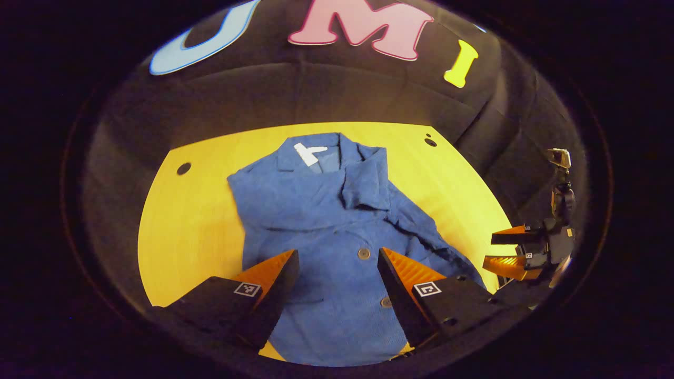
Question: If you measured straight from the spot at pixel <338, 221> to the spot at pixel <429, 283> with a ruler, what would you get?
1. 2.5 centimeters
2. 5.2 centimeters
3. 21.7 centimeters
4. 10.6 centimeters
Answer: 3

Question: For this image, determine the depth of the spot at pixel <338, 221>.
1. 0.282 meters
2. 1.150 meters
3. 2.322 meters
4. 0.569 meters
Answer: 1

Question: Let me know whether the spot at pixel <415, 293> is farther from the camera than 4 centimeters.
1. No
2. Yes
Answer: 2

